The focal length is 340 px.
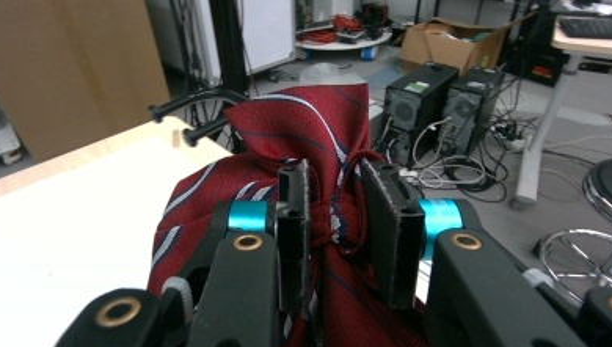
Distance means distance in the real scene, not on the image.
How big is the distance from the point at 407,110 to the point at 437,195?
374 mm

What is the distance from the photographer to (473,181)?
147.1 centimetres

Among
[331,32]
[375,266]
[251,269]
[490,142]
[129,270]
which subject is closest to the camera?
[251,269]

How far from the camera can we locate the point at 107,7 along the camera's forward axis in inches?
62.09

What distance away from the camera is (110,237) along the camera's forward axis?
0.392 meters

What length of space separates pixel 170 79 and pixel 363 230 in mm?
2422

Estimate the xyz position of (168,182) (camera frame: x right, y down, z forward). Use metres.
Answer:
(-0.192, 0.013, 0.472)

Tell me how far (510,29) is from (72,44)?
2669mm

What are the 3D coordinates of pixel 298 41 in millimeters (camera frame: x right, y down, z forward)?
(-55, -1022, 2647)

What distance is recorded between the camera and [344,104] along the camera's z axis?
5.42 inches

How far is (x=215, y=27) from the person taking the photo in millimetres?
1254

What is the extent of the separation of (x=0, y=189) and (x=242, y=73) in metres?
0.973

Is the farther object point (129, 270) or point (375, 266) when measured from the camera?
point (129, 270)

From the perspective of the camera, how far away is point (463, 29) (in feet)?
7.761

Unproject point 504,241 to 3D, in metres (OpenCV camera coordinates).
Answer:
(0.710, 0.242, 1.225)

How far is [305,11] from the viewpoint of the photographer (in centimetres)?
271.4

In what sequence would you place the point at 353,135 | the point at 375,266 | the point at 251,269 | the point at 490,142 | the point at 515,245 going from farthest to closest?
the point at 490,142 > the point at 515,245 > the point at 353,135 > the point at 375,266 > the point at 251,269

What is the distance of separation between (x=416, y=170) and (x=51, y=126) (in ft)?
5.728

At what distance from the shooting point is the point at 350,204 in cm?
11.3

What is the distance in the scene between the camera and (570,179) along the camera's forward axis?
1499mm

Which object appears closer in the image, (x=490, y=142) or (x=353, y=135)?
(x=353, y=135)

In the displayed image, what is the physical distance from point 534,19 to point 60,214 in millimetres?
2865

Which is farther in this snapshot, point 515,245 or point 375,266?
point 515,245
